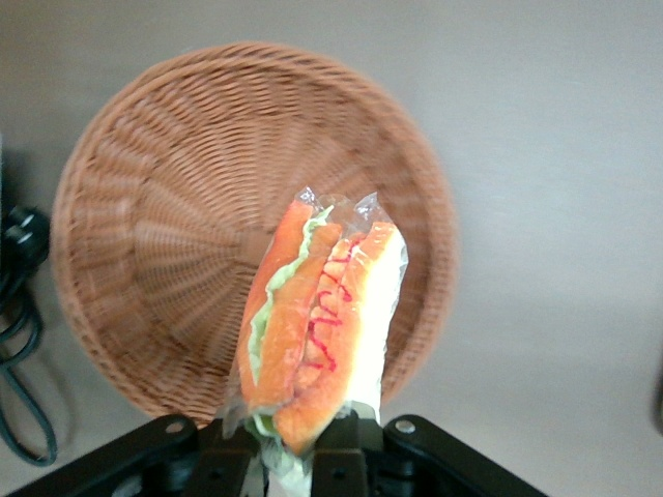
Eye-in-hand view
* **camera-nearest of pixel (x=79, y=229) and pixel (x=525, y=363):** Pixel (x=79, y=229).
* **line length pixel (x=557, y=204) to pixel (x=435, y=353):** 6.5 in.
* **pixel (x=312, y=169) depth value:** 12.5 in.
* **pixel (x=92, y=224) observed depth:** 11.9 in.
